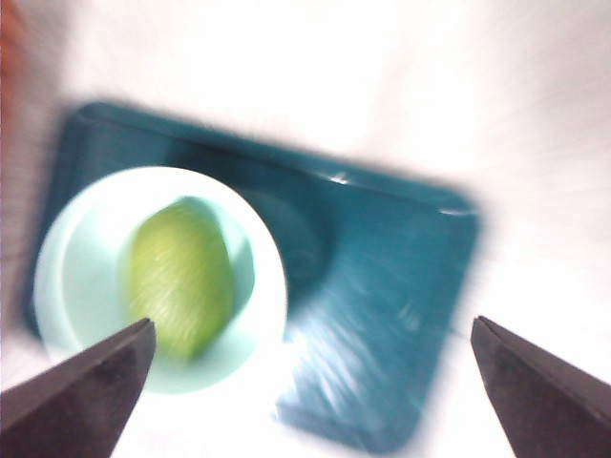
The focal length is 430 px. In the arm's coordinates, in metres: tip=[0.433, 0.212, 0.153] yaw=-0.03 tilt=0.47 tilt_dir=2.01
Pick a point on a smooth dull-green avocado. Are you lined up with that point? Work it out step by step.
Smooth dull-green avocado: at (179, 274)
Where the gripper would land: (360, 290)
Error right in the picture: about -0.079 m
Error up in the picture: about 0.011 m
Picture right, in the arm's axes = (cos(yaw), sin(yaw)) = (cos(-0.03), sin(-0.03)) = (1.000, -0.030)
Picture up, in the arm's axes = (-sin(yaw), cos(yaw)) = (0.030, 1.000)
Move = error right * picture right + error up * picture up = -0.079 * (1.000, -0.030) + 0.011 * (0.030, 1.000) = (-0.079, 0.013) m
New position = tip + move = (0.433, 0.212) + (-0.079, 0.013) = (0.354, 0.225) m
Length of the move = sqrt((-0.079)^2 + 0.013^2) = 0.080 m
Lined up (within 0.02 m)? 0.080 >= 0.02, so no
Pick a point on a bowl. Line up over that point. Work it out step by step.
Bowl: at (79, 302)
Where the gripper would land: (360, 290)
Error right in the picture: about -0.131 m
Error up in the picture: about -0.005 m
Picture right, in the arm's axes = (cos(yaw), sin(yaw)) = (cos(-0.03), sin(-0.03)) = (1.000, -0.030)
Picture up, in the arm's axes = (-sin(yaw), cos(yaw)) = (0.030, 1.000)
Move = error right * picture right + error up * picture up = -0.131 * (1.000, -0.030) + (-0.005) * (0.030, 1.000) = (-0.131, -0.001) m
New position = tip + move = (0.433, 0.212) + (-0.131, -0.001) = (0.302, 0.211) m
Length of the move = sqrt((-0.131)^2 + (-0.001)^2) = 0.131 m
Lined up before moving (within 0.02 m)? 0.131 >= 0.02, so no
